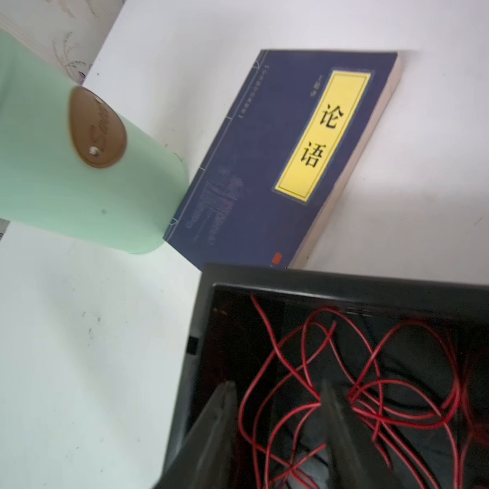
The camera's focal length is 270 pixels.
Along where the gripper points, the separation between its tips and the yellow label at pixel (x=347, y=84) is 16 cm.
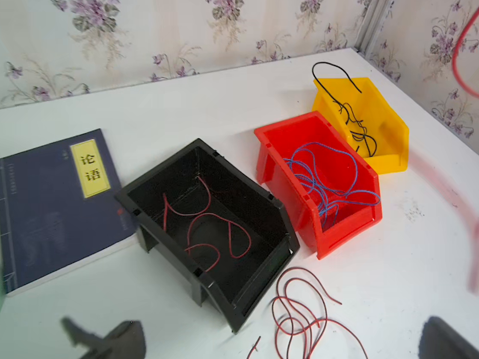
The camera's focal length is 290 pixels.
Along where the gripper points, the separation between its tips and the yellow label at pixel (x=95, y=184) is 27 cm.
